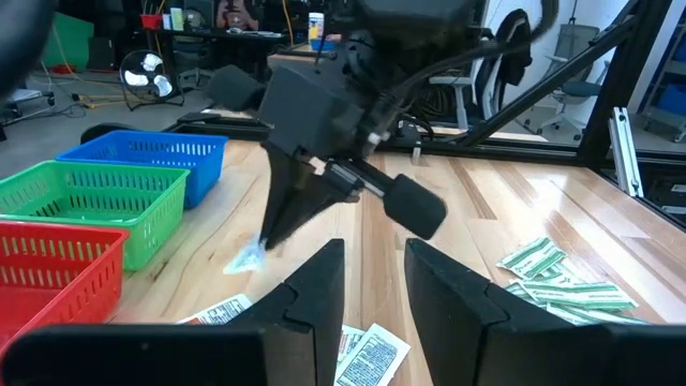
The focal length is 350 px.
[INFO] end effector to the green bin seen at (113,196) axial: 0.250m
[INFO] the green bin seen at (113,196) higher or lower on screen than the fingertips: higher
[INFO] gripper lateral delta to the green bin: left by 0.261m
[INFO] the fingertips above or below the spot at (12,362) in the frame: above
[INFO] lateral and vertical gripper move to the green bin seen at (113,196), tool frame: left by 0.261m; down by 0.072m
